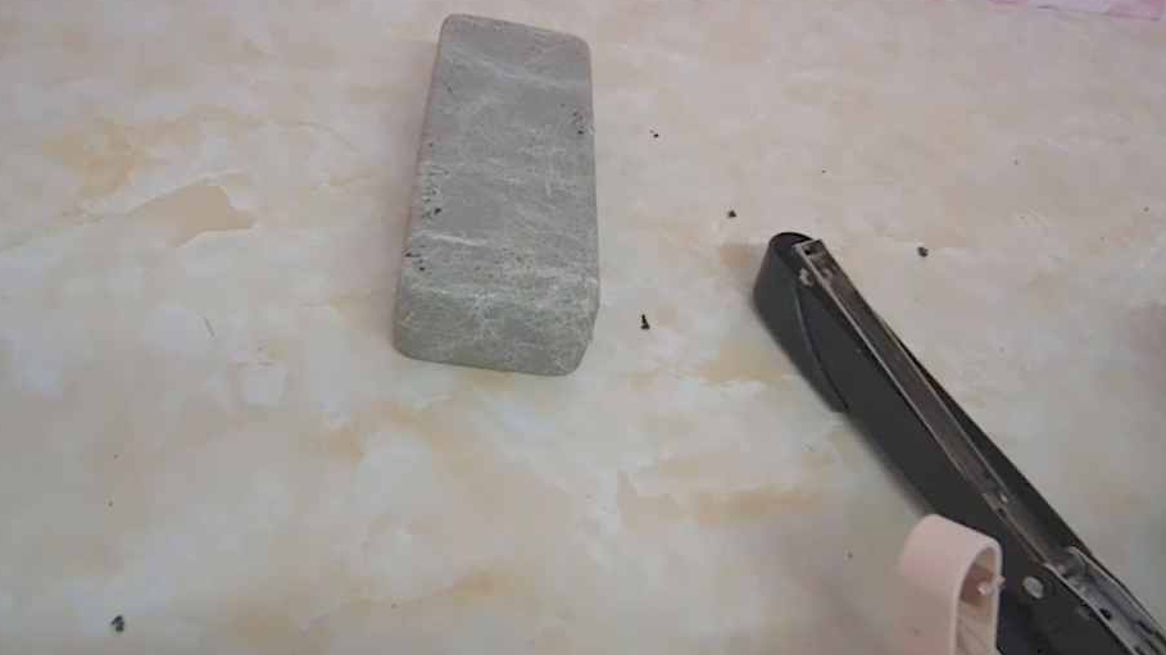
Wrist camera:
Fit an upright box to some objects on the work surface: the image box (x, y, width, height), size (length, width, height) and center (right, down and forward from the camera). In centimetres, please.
- gray stone block: [394, 15, 205, 361], [14.9, 6.3, 3.6], [-3.1, -4.9, 33.0] cm

